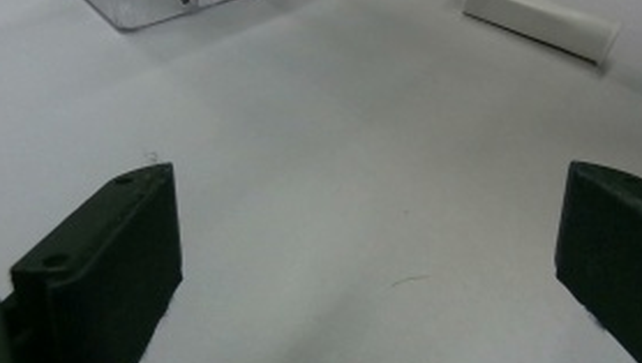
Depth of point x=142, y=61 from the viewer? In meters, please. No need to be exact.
0.24
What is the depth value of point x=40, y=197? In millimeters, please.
179
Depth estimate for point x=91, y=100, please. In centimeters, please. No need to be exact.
22
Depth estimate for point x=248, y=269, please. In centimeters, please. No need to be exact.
17
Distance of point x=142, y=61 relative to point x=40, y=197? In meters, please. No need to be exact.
0.09
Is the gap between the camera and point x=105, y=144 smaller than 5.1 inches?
no
